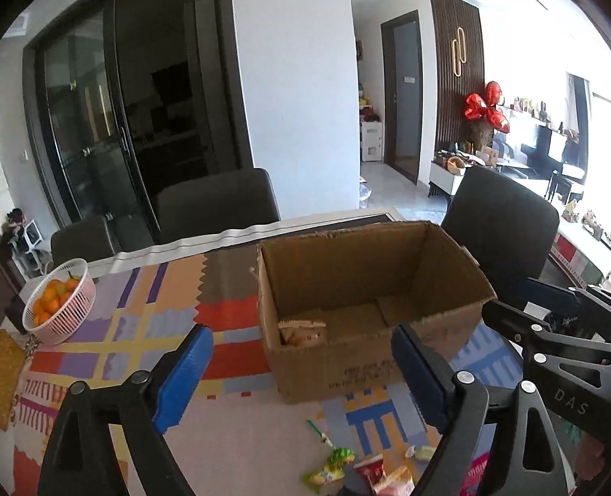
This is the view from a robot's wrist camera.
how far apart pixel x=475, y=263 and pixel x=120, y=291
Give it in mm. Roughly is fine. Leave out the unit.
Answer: 672
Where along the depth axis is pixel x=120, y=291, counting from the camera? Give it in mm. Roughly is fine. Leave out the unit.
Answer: 461
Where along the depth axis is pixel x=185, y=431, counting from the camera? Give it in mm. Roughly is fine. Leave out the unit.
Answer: 230
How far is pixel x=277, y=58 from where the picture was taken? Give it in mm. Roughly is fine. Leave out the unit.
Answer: 965
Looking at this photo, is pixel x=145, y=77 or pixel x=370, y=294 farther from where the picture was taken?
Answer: pixel x=145, y=77
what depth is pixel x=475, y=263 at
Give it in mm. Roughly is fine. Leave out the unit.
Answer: 231
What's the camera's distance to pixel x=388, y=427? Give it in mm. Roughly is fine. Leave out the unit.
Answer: 229
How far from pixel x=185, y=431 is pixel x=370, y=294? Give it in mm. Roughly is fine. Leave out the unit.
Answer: 338
